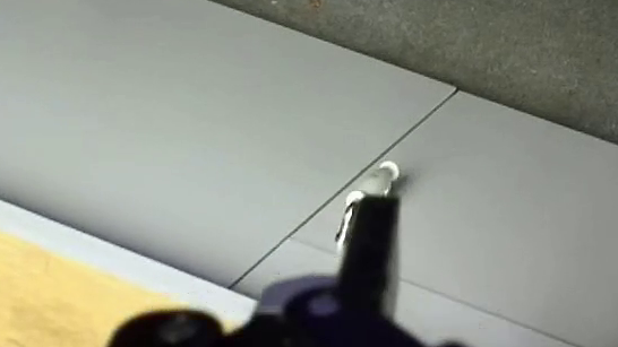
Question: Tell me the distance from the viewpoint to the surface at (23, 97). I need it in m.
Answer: 0.657 m

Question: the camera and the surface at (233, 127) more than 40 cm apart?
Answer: yes

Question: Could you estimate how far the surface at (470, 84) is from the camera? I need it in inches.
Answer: 42.3 in

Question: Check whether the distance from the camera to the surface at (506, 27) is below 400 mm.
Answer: no

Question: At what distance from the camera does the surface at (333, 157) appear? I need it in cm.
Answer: 70.7 cm

